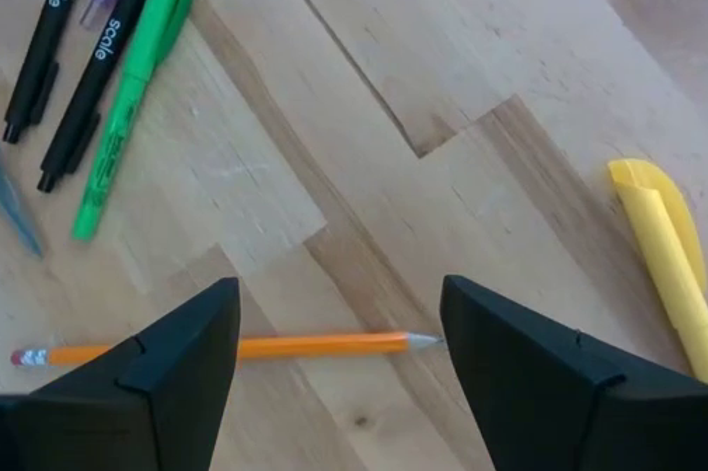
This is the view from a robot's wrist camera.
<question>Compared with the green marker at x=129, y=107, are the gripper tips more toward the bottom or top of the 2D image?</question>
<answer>bottom</answer>
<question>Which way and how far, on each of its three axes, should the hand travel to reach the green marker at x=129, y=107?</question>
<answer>3.4 inches left / 1.3 inches up / 4.1 inches forward</answer>
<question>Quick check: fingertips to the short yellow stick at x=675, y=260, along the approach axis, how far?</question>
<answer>around 1.9 inches</answer>
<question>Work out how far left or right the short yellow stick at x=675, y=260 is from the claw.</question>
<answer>4.6 inches right</answer>
